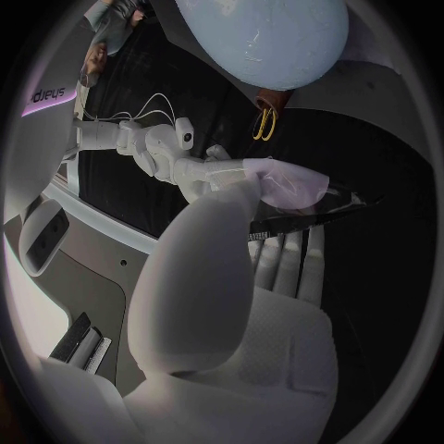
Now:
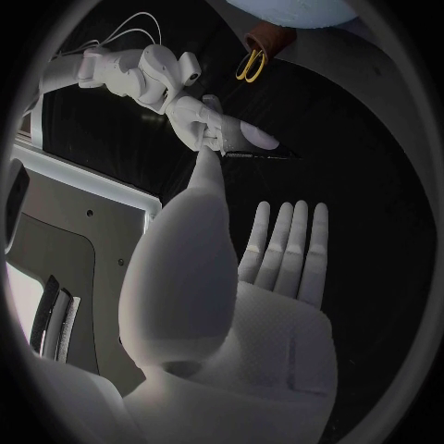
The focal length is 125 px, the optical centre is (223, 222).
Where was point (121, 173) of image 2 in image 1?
[154, 229]
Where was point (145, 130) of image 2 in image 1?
[175, 191]
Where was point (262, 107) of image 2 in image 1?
[279, 156]
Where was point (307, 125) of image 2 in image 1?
[323, 160]
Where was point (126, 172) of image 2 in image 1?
[158, 228]
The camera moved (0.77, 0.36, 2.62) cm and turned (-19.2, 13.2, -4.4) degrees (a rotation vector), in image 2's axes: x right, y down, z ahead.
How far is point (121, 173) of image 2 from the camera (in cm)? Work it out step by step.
Match in image 1: (154, 229)
Lens distortion: too large to triangulate
Depth: about 114.8 cm
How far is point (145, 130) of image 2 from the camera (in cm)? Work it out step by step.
Match in image 1: (175, 191)
Lens distortion: too large to triangulate
Depth: about 94.3 cm
